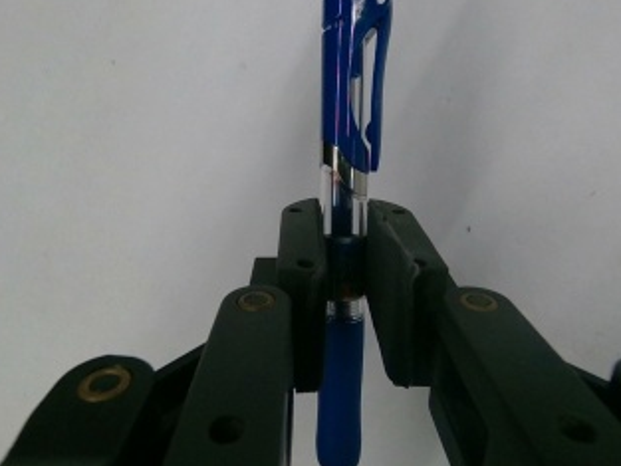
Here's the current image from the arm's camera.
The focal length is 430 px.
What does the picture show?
A dark gripper holds a blue pen upright in the frame between its two jaws, against a plain whitish surface.
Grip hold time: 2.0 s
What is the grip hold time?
The grip hold time is 2.0 s.
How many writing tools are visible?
There is one writing tool.
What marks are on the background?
It has a few tiny dark specks.
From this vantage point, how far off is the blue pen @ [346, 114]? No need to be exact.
9 cm
